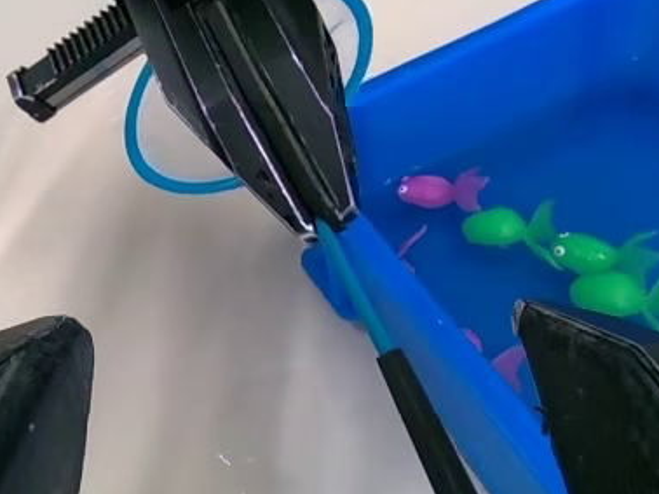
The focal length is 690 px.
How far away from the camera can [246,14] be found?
0.145 meters

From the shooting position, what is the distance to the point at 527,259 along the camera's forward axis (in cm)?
26.5

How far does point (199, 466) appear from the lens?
0.244 metres

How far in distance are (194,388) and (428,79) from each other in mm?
149

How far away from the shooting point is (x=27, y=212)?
0.353m

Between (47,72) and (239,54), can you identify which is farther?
(47,72)

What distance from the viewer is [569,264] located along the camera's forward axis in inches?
10.08

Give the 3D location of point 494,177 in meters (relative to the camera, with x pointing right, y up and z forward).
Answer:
(0.068, 0.029, 0.295)

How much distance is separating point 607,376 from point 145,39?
12.1cm

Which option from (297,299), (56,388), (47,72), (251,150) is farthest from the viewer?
(297,299)

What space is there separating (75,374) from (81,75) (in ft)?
0.448

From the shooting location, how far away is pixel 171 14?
0.149 meters

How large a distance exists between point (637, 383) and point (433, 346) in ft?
0.343

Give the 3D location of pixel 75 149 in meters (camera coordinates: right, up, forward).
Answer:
(-0.147, 0.056, 0.383)

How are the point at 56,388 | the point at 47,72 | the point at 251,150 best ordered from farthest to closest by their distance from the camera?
the point at 47,72
the point at 251,150
the point at 56,388

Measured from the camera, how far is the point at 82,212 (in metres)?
0.345

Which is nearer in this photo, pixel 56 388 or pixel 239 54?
pixel 56 388

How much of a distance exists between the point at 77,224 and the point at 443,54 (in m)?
0.197

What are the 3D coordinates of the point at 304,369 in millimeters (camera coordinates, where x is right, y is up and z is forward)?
(-10, -47, 263)

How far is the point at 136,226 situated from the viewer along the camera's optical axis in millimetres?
331

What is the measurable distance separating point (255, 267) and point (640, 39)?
0.191m

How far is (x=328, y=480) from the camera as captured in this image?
235 millimetres

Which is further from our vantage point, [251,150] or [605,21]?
[605,21]
